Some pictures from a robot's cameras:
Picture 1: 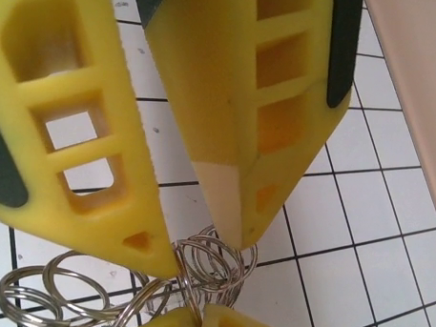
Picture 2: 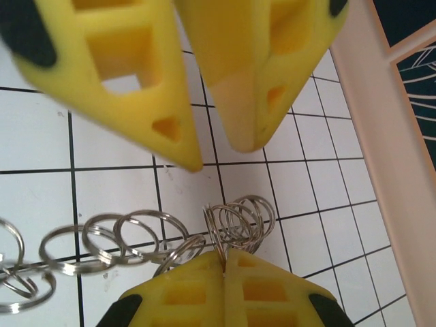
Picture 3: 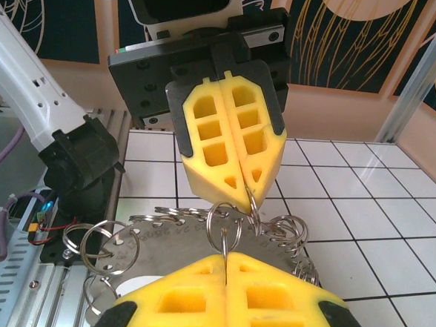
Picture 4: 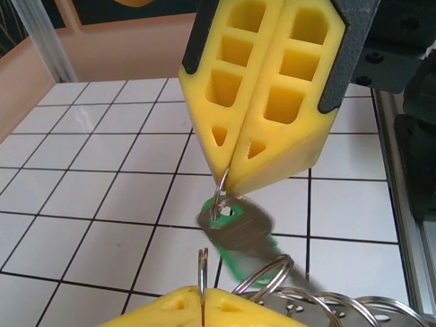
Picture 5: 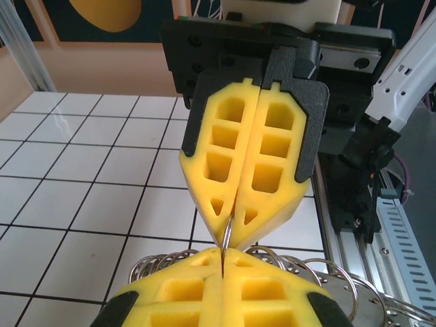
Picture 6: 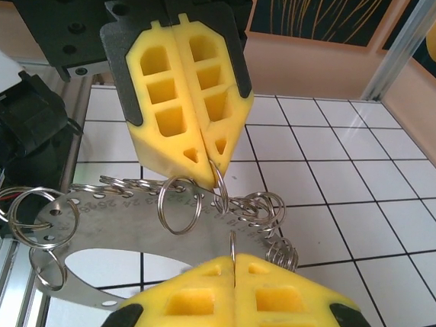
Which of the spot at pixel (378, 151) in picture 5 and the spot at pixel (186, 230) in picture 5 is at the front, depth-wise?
the spot at pixel (378, 151) in picture 5
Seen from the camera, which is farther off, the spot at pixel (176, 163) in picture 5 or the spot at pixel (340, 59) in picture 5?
the spot at pixel (176, 163) in picture 5
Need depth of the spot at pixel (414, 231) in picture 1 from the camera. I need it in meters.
0.569 m
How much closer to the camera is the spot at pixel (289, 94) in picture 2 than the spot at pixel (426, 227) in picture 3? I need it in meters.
0.492 m
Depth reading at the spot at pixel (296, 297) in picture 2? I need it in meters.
0.062 m
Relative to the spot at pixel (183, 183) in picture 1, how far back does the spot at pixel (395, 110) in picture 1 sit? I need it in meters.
0.243 m
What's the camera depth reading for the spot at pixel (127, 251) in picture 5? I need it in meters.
0.401 m
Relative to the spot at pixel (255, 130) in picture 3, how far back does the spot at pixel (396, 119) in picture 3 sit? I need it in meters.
0.682 m
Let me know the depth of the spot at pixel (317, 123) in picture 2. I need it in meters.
0.576 m
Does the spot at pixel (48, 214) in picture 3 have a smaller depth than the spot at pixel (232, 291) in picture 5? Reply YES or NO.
NO
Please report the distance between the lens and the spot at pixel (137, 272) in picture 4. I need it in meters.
0.430 m
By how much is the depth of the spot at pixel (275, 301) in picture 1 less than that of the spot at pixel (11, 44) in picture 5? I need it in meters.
0.261 m
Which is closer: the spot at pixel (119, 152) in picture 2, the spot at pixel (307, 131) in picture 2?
the spot at pixel (119, 152) in picture 2
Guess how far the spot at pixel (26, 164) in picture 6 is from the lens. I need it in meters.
0.382 m
